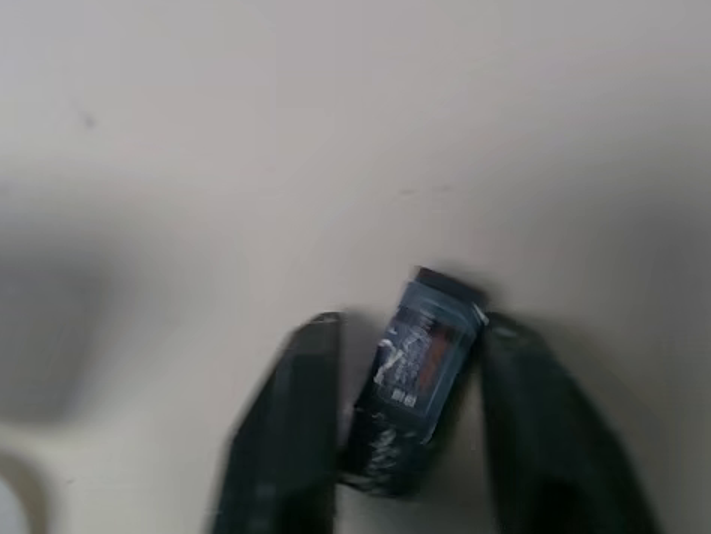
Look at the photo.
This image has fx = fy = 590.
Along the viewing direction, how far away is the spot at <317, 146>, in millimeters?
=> 135 millimeters
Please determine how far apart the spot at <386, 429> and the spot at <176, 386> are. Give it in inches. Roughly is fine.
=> 2 inches
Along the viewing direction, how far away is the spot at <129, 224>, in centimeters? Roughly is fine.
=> 14 centimeters
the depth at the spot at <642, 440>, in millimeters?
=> 110 millimeters
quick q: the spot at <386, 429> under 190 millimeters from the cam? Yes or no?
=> Yes
